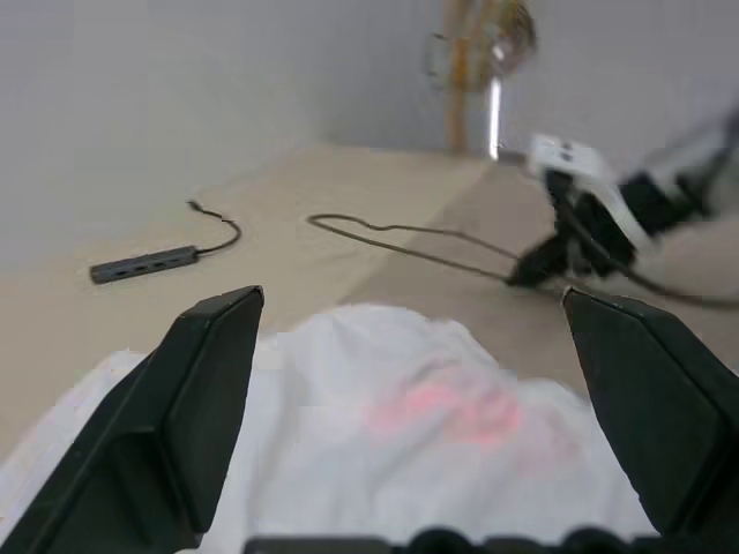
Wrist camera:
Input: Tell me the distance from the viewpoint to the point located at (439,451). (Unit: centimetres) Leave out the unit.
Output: 26.8
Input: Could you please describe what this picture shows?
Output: Two dark gripper fingers frame a crumpled white cloth with a pinkish-red patch on a beige surface, with a slim grey device with a short cable at the left and another robot gripper by a thin dark loop at the right.
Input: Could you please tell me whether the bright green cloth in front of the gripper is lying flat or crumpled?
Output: The cloth is crumpled, but it is white with a pinkish-red patch rather than bright green.
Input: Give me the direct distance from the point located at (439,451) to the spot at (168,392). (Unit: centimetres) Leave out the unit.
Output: 23.2
